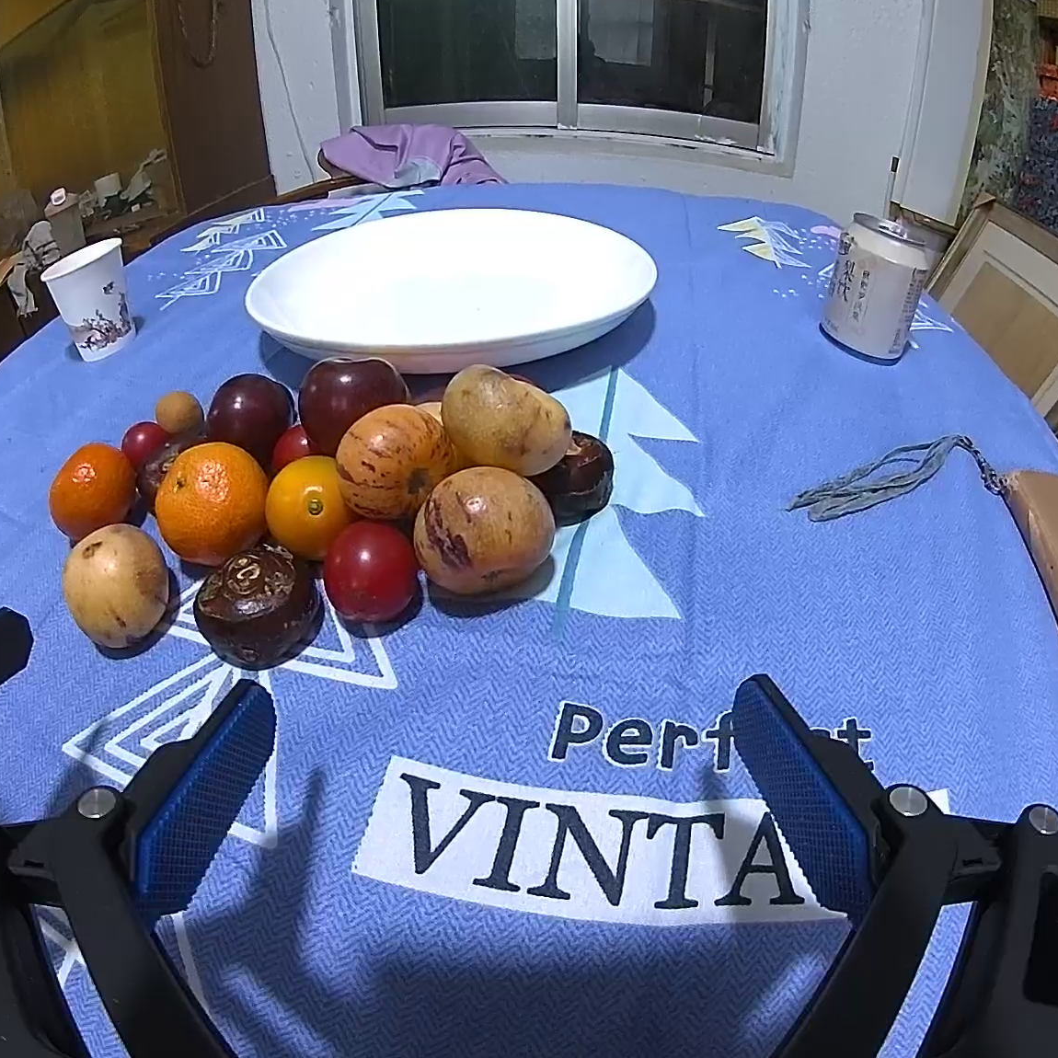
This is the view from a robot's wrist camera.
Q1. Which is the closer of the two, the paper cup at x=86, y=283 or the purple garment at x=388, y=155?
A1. paper cup

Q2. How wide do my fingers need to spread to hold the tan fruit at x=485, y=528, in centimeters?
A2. 4

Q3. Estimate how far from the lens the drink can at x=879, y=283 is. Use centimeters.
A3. 28

